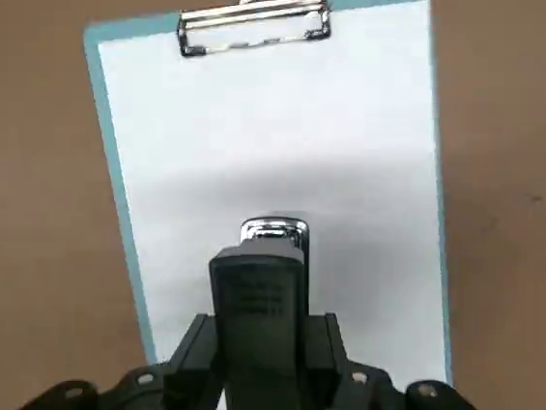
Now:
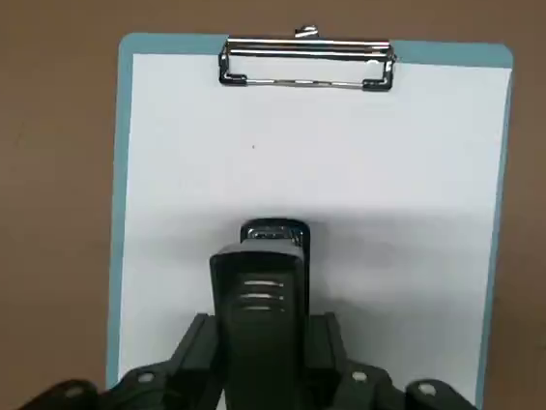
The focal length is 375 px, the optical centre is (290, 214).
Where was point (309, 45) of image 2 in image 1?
[254, 9]
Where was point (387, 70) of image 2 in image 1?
[325, 19]
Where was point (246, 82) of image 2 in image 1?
[206, 52]
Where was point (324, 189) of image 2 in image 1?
[291, 133]
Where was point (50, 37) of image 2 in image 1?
[16, 41]
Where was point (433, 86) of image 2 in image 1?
[366, 27]
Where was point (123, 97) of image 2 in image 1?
[98, 85]
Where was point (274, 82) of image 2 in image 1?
[230, 48]
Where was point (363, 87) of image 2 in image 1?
[307, 39]
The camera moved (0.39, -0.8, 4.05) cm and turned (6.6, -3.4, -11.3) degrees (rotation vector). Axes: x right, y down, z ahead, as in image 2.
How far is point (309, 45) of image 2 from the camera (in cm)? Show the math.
Same point in image 1: (254, 9)
Lens distortion: small
With the camera's turn undone = (254, 9) rotated by (-6.6, 3.4, 11.3) degrees = (312, 61)
Disparity in y = 61 - 45 = 16 px
Pixels from centre = 61 - 214 = -153 px
Depth = (focal length × move down - pixels from centre × move ahead) / disparity = (375 × (-0.8) - (-153) × 4.05) / 16 = (-300 - (-619.65)) / 16 = 319.65 / 16 = 20.0 cm
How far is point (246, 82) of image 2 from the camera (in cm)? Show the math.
Same point in image 1: (206, 52)
Lens distortion: small
With the camera's turn undone = (206, 52) rotated by (-6.6, 3.4, 11.3) degrees = (259, 92)
Disparity in x = 259 - 246 = 13 px
Pixels from centre = 259 - 290 = -31 px
Depth = (focal length × move right - pixels from centre × move ahead) / disparity = (375 × 0.39 - (-31) × 4.05) / 13 = (146.25 - (-125.55)) / 13 = 271.8 / 13 = 20.9 cm
